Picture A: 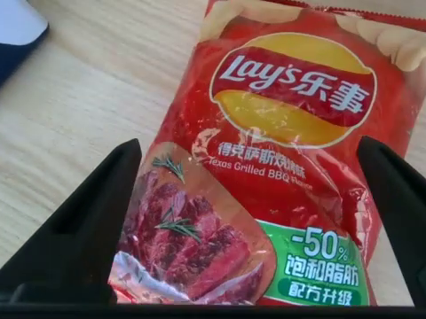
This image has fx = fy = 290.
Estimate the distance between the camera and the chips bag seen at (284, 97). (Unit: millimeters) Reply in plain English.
It's about 133 mm away.

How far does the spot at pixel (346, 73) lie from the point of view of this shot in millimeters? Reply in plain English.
About 140 mm.

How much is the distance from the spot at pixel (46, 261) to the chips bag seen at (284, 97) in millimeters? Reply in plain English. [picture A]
It comes to 109 mm.

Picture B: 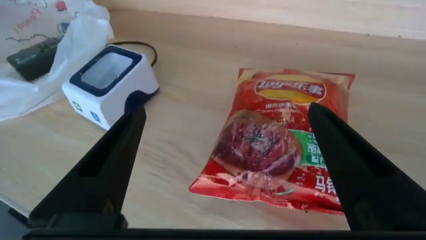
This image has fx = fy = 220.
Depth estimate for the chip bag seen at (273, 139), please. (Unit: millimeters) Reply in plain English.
Depth: 200 mm.

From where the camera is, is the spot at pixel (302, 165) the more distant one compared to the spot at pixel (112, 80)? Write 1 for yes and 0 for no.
0

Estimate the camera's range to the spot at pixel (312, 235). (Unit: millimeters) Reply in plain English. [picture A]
Somewhere near 118 mm.

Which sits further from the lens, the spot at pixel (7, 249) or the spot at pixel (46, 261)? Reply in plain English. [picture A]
The spot at pixel (7, 249) sits farther back.

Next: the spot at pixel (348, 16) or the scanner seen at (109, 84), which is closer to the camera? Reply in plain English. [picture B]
Pretty sure it's the scanner seen at (109, 84).

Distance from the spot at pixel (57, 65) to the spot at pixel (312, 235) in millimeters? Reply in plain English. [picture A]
I get 222 mm.

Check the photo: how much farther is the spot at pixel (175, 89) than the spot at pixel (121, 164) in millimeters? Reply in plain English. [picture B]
Looks like 270 mm.

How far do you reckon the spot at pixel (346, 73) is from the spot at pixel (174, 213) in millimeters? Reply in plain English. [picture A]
Approximately 106 mm.

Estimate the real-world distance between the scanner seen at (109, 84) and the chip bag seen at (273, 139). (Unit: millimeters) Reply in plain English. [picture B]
Estimated: 221 mm.

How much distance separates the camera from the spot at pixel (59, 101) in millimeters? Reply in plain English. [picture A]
222 mm or so.

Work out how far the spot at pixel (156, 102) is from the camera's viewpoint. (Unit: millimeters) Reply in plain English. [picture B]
I'd say 342 mm.

